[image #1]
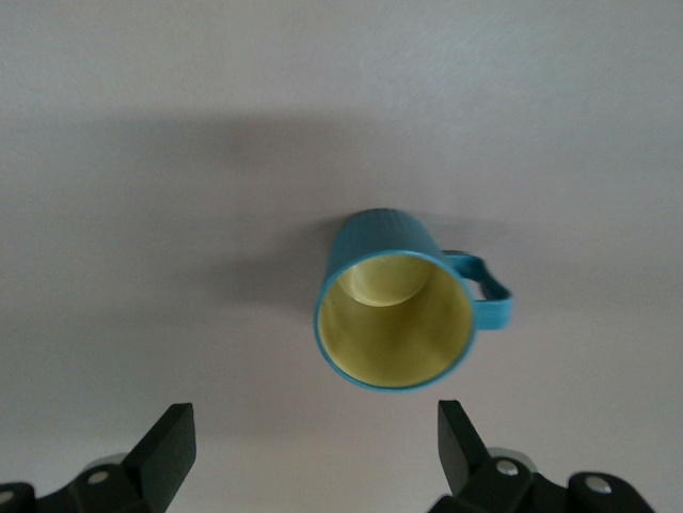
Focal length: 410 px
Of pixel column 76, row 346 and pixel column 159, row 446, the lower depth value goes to pixel column 159, row 446.
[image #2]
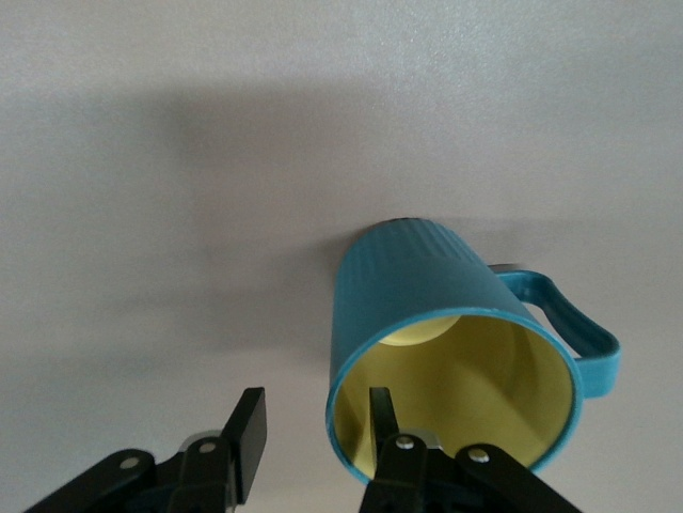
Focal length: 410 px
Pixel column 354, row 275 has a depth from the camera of 6.6 inches.
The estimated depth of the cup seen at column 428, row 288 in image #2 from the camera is 5.1 inches.
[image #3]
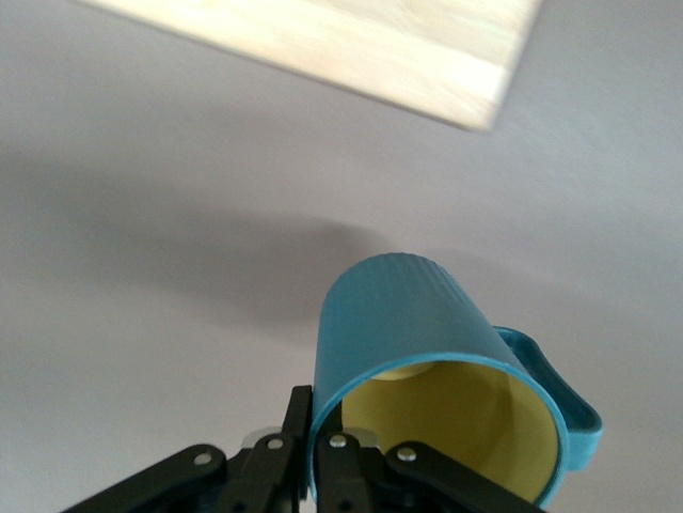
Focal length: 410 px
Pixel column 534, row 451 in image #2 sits 5.5 inches from the camera.
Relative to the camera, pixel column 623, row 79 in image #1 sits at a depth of 9.8 inches.
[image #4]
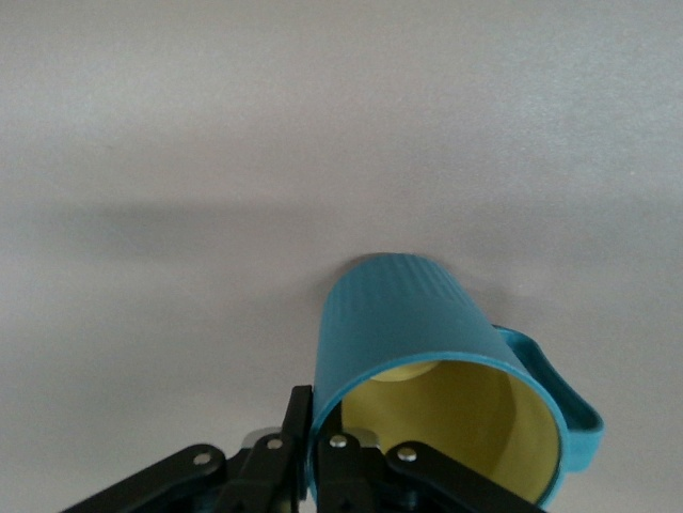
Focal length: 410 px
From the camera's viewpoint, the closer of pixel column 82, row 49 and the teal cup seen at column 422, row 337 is the teal cup seen at column 422, row 337.
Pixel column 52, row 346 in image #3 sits 12.2 inches from the camera.
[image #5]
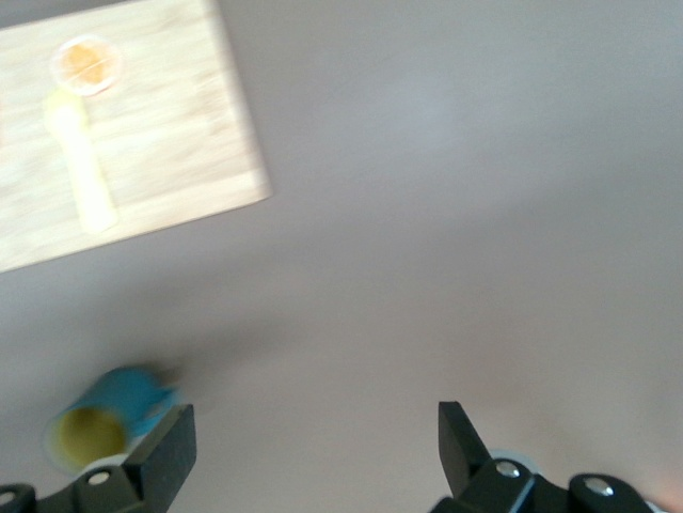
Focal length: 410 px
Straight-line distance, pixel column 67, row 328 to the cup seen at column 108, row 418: 5.8 inches.
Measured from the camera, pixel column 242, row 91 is 18.6 inches away.
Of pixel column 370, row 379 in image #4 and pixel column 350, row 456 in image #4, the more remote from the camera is pixel column 370, row 379 in image #4.
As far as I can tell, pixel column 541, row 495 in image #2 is 3.6 inches from the camera.
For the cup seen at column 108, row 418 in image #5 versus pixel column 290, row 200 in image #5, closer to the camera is the cup seen at column 108, row 418 in image #5.
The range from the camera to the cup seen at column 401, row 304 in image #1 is 11.8 inches.
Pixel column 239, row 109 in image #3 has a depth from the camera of 10.1 inches.
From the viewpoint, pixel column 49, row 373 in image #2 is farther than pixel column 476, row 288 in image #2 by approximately 3.9 inches.
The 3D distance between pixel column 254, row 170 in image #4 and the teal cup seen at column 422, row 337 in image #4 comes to 5.3 inches.
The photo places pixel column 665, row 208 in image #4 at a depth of 7.6 inches.
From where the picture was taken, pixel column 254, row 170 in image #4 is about 8.4 inches away.
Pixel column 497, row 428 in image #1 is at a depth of 13.5 inches.
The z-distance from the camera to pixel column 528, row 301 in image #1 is 11.9 inches.
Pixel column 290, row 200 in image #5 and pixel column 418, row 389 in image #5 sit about 12.1 inches from each other.
